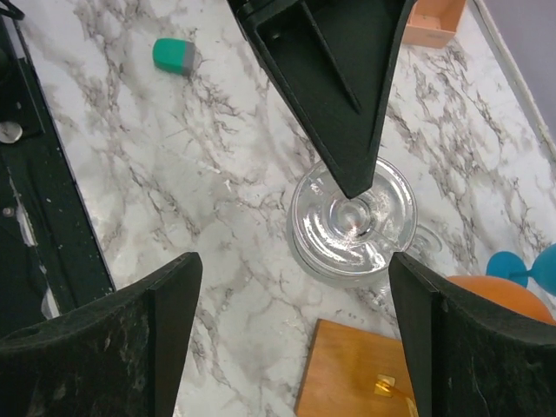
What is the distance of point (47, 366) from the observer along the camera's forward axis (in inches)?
2.54

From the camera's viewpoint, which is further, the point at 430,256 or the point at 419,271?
the point at 430,256

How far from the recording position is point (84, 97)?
524mm

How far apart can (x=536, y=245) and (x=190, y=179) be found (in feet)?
1.80

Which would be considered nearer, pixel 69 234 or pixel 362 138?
pixel 362 138

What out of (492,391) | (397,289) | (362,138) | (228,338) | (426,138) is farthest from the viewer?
(426,138)

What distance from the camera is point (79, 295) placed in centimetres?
47.1

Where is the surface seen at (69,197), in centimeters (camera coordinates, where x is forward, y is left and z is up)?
(49.5, 26.1, 1.3)

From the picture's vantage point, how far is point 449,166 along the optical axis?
0.58 metres

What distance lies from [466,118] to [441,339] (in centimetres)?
61.7

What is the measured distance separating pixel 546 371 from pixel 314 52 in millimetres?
136

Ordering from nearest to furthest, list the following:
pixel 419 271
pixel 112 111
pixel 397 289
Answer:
pixel 419 271 < pixel 397 289 < pixel 112 111

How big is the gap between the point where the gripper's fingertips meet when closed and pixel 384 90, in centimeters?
7.7

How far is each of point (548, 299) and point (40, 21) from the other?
0.85 m

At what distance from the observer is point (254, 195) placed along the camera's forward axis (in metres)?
0.53

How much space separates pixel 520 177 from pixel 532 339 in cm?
65.5

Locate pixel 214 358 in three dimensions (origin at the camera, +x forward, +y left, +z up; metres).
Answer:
(0.477, 0.079, -0.187)

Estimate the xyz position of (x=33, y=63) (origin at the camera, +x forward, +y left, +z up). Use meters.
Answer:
(0.525, 0.322, 0.191)

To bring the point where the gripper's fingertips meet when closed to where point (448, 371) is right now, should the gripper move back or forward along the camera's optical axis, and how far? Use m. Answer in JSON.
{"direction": "back", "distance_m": 0.065}

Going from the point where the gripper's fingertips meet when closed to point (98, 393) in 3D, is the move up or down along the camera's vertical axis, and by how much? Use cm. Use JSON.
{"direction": "down", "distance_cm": 1.8}

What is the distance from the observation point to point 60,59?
0.53 metres

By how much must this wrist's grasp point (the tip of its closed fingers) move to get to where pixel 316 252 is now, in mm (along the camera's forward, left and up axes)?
(12, -9, 1)

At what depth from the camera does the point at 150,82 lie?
54.1 centimetres

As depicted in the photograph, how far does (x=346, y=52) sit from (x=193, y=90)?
435 mm

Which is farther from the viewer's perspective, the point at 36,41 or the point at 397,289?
the point at 36,41

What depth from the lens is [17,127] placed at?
0.50m

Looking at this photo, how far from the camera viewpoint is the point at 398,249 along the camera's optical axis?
15.5cm
